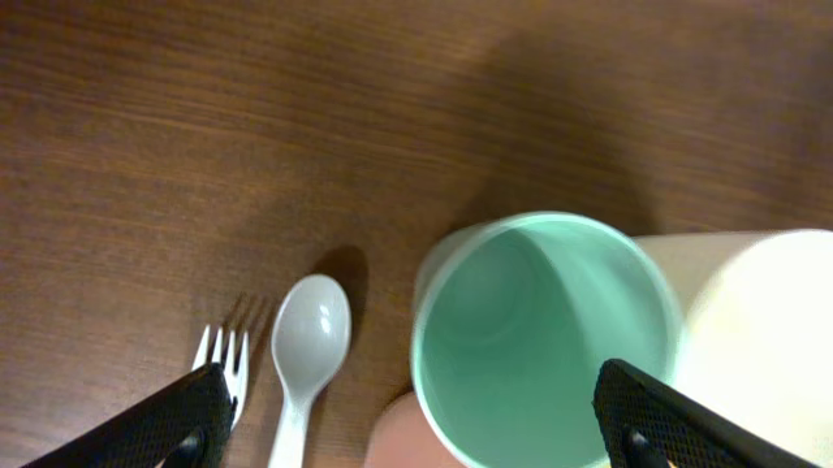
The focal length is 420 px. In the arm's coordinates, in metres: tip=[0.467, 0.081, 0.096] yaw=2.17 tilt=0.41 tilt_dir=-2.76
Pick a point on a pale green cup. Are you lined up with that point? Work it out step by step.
Pale green cup: at (516, 330)
Spot straight below the gripper: (396, 293)
Error right in the image ≈ 0.054 m
Error up in the image ≈ -0.015 m
Image right, in the arm's axes = (cos(yaw), sin(yaw)) = (cos(2.17), sin(2.17)) = (-0.564, 0.826)
Image up, in the arm's axes = (-sin(yaw), cos(yaw)) = (-0.826, -0.564)
Move = error right * image right + error up * image up = 0.054 * (-0.564, 0.826) + (-0.015) * (-0.826, -0.564) = (-0.018, 0.053) m
New position = tip + move = (0.467, 0.081) + (-0.018, 0.053) = (0.449, 0.134) m
Distance to move = sqrt((-0.018)^2 + 0.053^2) = 0.056 m
Lined up (within 0.02 m)? 0.056 >= 0.02, so no
